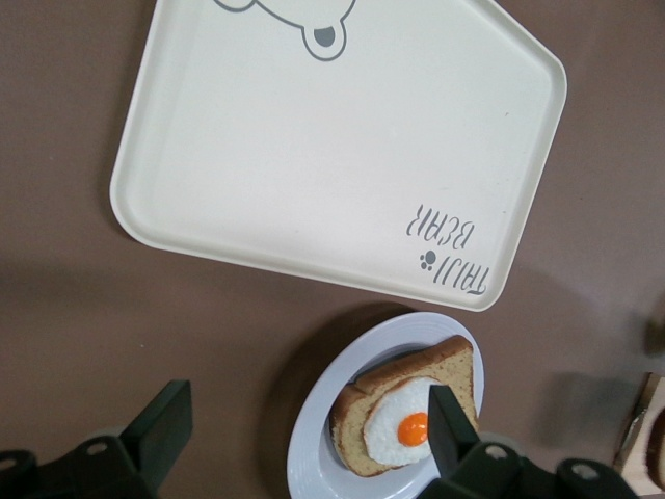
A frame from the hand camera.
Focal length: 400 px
<question>Which direction and how far sideways to align the fingertips with the egg slice?</question>
<answer>right: 0.063 m</answer>
<question>How far would my fingertips travel in a straight line to get to the plate at (317, 473)?</question>
<answer>approx. 0.203 m</answer>
<question>What is the depth gap between the gripper fingertips and the egg slice, along the approach direction only?</question>
<answer>approx. 0.176 m</answer>
